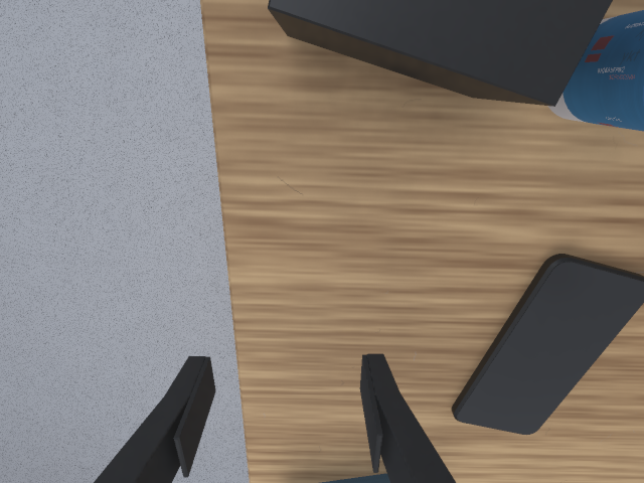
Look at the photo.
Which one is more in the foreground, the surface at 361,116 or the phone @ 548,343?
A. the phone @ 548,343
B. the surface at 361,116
B. the surface at 361,116
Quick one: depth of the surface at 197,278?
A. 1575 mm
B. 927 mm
B. 927 mm
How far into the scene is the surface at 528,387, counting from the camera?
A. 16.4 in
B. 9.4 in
B. 9.4 in
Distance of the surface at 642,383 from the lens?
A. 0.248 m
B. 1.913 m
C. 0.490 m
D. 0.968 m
A. 0.248 m
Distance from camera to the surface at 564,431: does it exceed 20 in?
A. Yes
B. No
B. No
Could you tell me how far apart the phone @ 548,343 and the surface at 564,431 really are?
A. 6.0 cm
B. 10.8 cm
B. 10.8 cm
